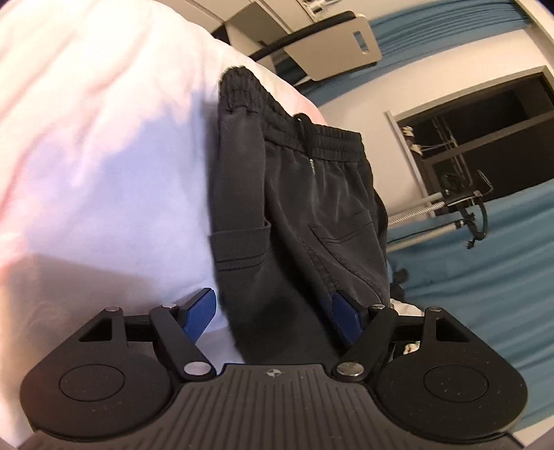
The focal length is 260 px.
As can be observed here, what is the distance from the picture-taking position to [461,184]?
3.136ft

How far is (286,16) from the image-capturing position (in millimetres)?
859

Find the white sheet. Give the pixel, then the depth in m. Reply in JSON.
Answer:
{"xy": [103, 156], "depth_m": 0.116}

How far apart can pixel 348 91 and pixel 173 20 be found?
1.570 m

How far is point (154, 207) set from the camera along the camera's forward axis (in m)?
0.138

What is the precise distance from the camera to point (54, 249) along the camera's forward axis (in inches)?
3.33

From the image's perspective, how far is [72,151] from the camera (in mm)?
100

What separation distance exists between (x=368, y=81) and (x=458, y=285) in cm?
135.3

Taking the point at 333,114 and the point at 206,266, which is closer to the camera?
the point at 206,266

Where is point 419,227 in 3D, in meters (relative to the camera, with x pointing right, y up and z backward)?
(0.723, 0.025, -1.160)

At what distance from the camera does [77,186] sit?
0.329ft

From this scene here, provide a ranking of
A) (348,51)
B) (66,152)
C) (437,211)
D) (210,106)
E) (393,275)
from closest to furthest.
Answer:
(66,152)
(210,106)
(348,51)
(437,211)
(393,275)

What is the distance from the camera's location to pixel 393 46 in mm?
1205

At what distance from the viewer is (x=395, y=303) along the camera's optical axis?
1034 millimetres

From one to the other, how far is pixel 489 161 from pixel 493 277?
0.692 metres

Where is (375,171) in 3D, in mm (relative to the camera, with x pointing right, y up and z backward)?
(596, 365, -1438)

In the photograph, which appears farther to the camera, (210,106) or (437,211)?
(437,211)

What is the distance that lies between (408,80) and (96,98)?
5.707ft
